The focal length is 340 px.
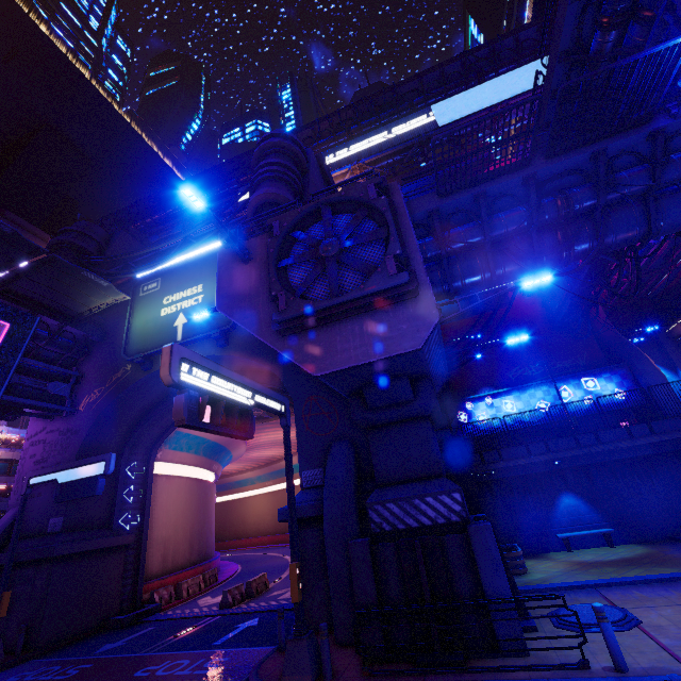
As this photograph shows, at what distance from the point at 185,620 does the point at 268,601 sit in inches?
155

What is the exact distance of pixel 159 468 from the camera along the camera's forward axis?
24.7 meters

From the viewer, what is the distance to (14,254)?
15.2 metres

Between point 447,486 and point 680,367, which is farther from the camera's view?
point 680,367

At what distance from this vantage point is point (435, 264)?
12898 mm

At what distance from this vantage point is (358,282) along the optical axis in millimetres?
10086

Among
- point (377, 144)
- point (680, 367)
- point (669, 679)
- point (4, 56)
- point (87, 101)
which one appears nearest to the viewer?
point (669, 679)

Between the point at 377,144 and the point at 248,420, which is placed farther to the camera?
the point at 377,144

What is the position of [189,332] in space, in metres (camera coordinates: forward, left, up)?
(18.42, 8.15, 0.43)

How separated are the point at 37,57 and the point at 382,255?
80.8 m

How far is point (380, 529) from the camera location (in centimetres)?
1032

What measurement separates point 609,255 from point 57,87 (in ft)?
274

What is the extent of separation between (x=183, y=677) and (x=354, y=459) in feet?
26.7

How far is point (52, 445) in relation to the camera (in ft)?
64.1

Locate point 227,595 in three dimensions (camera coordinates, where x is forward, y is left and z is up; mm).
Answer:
(17672, 5881, -13226)

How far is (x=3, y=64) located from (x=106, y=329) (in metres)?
63.7

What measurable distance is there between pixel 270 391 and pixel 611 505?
18.3m

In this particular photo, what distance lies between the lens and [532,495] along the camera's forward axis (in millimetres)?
18297

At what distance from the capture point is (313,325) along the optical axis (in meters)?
10.2

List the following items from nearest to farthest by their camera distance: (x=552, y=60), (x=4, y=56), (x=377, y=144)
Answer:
(x=552, y=60)
(x=377, y=144)
(x=4, y=56)

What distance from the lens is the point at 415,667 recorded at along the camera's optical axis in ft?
26.6

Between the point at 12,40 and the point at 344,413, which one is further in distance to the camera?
the point at 12,40

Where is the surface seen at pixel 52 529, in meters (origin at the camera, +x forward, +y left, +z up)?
(17.31, 14.63, -9.60)
